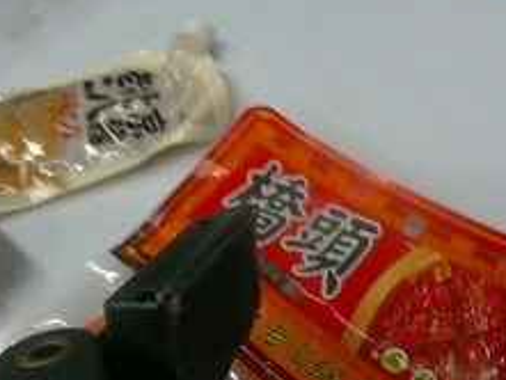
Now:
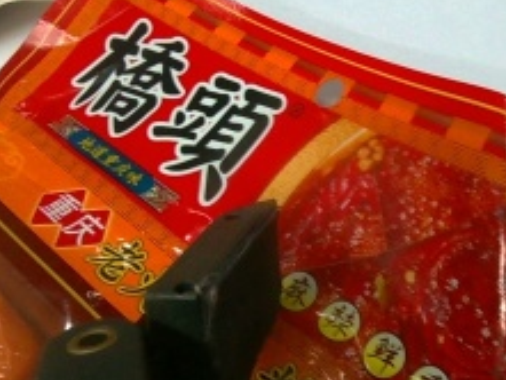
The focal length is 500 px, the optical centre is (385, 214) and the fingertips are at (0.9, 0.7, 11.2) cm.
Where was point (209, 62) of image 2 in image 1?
[324, 196]
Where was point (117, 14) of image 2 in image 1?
[257, 157]
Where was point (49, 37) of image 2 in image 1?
[209, 170]
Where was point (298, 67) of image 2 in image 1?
[389, 206]
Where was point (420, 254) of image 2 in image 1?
[478, 341]
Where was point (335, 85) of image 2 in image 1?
[416, 221]
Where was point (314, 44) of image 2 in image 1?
[400, 191]
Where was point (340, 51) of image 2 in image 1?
[419, 198]
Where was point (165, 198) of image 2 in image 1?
[298, 291]
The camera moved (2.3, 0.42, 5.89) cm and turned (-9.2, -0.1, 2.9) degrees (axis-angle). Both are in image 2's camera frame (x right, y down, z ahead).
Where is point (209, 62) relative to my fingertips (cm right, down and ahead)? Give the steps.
In image 1: (324, 196)
Lens distortion: small
With the camera's turn undone = (324, 196) rotated by (9.2, 0.1, -2.9) degrees = (321, 118)
Disparity in x = 321 − 209 = 112 px
Pixels from centre = 321 − 385 = -64 px
Depth = (focal length × move right − pixels from centre × move ahead) ÷ disparity = (500 × 2.3 − (-64) × 5.89) ÷ 112 = (1150 − (-376.96)) ÷ 112 = 1526.96 ÷ 112 = 13.6 cm
Right of the camera = (x − centre x) × depth ÷ focal length = (209 − 385) × 13.6 ÷ 500 = -4.8 cm
Down from the camera = (y − centre y) × depth ÷ focal length = (62 − 214) × 13.6 ÷ 500 = -4.1 cm
Offset = (right, down, depth) − fingertips = (-4.8, -4.1, 13.6) − (0.9, 0.7, 11.2) = (-5.7, -4.8, 2.4) cm
Between the fingers? no
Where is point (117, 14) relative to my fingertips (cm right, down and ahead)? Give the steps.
In image 1: (257, 157)
Lens distortion: small
With the camera's turn undone = (257, 157) rotated by (9.2, 0.1, -2.9) degrees = (249, 80)
Disparity in x = 249 − 117 = 132 px
Pixels from centre = 249 − 385 = -136 px
Depth = (focal length × move right − pixels from centre × move ahead) ÷ disparity = (500 × 2.3 − (-136) × 5.89) ÷ 132 = (1150 − (-801.04)) ÷ 132 = 1951.04 ÷ 132 = 14.8 cm
Right of the camera = (x − centre x) × depth ÷ focal length = (117 − 385) × 14.8 ÷ 500 = -7.9 cm
Down from the camera = (y − centre y) × depth ÷ focal length = (14 − 214) × 14.8 ÷ 500 = -5.9 cm
Offset = (right, down, depth) − fingertips = (-7.9, -5.9, 14.8) − (0.9, 0.7, 11.2) = (-8.8, -6.6, 3.6) cm
Between the fingers? no
